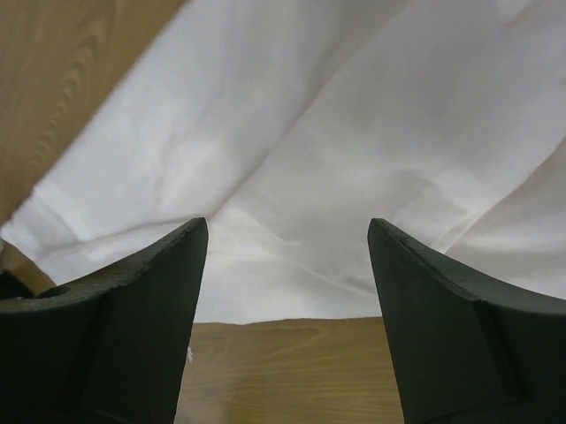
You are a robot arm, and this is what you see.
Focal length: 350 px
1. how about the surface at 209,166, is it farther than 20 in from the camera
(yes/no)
no
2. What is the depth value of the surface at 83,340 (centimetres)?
6.1 cm
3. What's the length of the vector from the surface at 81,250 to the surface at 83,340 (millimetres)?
439 mm
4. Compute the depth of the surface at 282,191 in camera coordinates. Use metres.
0.249 m
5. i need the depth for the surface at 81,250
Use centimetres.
43.4 cm
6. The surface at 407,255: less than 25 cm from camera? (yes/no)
yes
